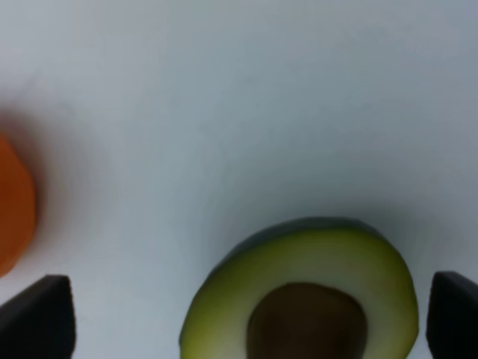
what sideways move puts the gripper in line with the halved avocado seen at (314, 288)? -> right by 2.1 centimeters
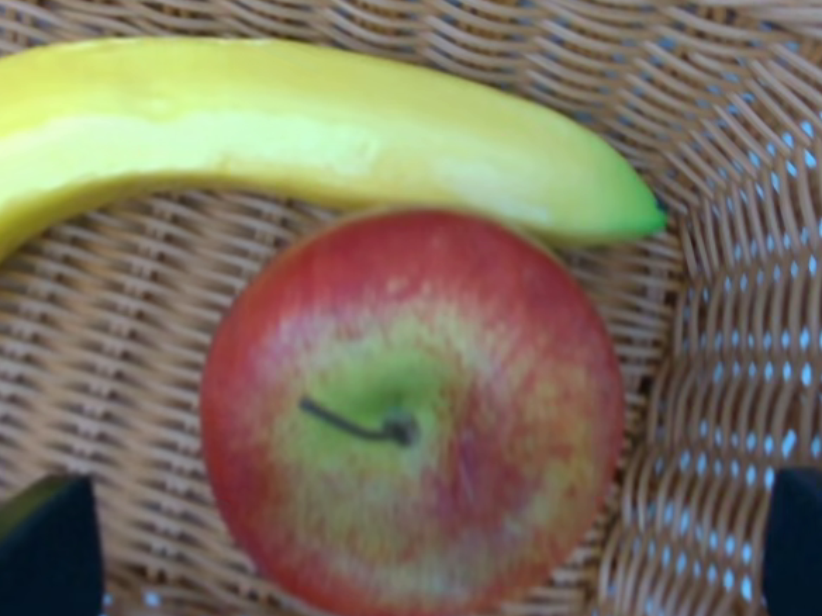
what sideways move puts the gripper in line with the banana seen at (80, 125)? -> left by 6.8 centimeters
